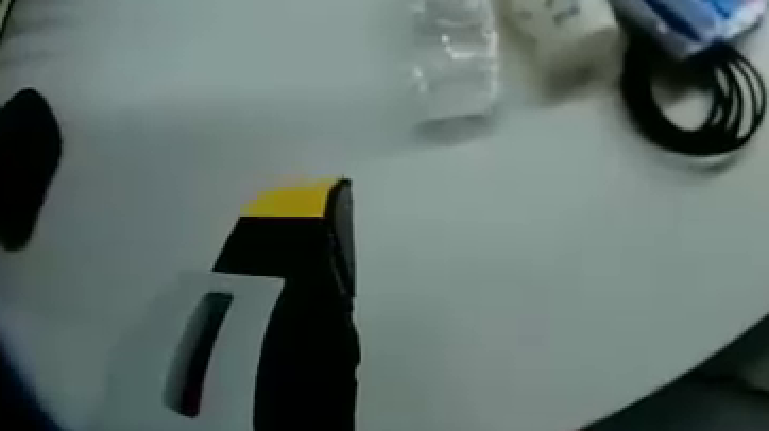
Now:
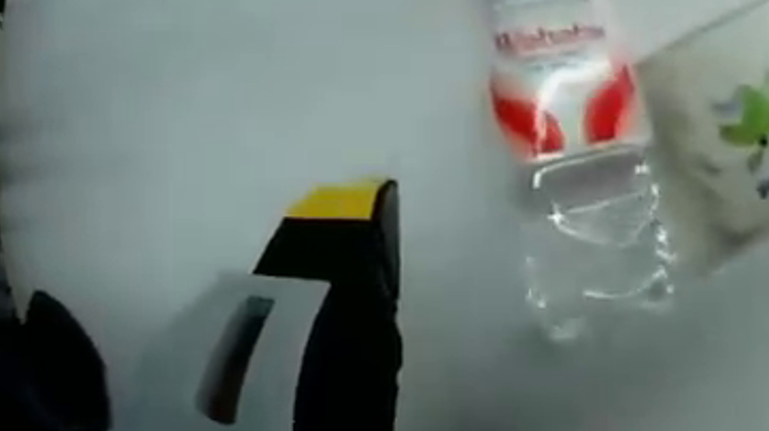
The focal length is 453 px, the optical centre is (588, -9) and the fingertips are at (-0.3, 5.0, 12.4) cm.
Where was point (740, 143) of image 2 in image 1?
out of view
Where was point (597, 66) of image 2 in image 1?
out of view
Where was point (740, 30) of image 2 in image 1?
out of view
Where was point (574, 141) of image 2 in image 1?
out of view
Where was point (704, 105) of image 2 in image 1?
out of view
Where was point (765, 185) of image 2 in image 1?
[558, 16]
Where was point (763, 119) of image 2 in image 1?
out of view
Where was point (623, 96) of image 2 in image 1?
out of view
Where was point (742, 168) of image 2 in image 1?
[543, 8]
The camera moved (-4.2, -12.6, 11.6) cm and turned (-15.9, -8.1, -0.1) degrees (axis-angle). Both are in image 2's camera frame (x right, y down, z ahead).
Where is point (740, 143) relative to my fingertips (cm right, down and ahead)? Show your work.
Same point in image 1: out of view, so can't triangulate
Depth ≈ 14.7 cm
Right of the camera ≈ 5.4 cm
Down from the camera ≈ 5.4 cm
From the fingertips = (right, down, depth) - fingertips = (5.4, 5.4, 14.7) - (-0.3, 5.0, 12.4) = (5.7, 0.4, 2.3) cm
Would the fingertips close on that exact spot? no
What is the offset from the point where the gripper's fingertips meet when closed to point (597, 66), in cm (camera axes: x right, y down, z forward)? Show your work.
Same point in image 1: out of view, so can't triangulate
Depth ≈ 14.1 cm
Right of the camera = (x - centre x) · depth / focal length = (597 - 588) · 14.1 / 453 = 0.3 cm
Down from the camera = (y - centre y) · depth / focal length = (66 - (-9)) · 14.1 / 453 = 2.3 cm
From the fingertips = (right, down, depth) - fingertips = (0.3, 2.3, 14.1) - (-0.3, 5.0, 12.4) = (0.6, -2.7, 1.7) cm
Would the fingertips close on that exact spot? no
